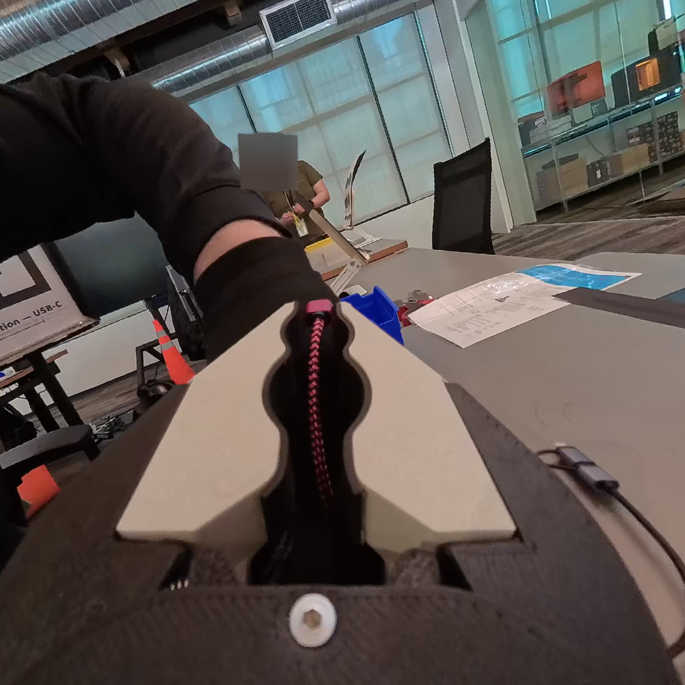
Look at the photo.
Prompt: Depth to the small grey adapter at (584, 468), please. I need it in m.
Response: 0.29m

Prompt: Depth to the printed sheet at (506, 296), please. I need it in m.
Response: 0.72m

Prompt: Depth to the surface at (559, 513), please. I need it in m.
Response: 0.07m

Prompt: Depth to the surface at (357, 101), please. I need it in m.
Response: 4.87m

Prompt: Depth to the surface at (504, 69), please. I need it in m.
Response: 4.66m

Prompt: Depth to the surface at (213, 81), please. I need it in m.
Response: 4.50m

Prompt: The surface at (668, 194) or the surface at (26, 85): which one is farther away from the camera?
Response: the surface at (668, 194)

